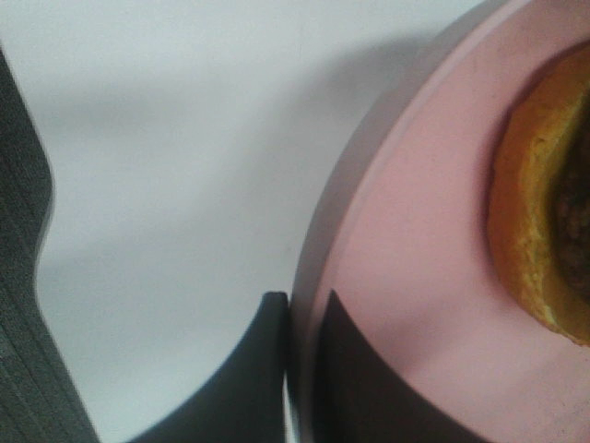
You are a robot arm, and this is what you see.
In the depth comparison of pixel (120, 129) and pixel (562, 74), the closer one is pixel (562, 74).
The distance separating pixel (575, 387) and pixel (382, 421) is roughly 127 mm.
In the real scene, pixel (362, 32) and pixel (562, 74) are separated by 112 mm, point to point.
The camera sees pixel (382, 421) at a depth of 65 mm.
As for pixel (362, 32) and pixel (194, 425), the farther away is pixel (362, 32).
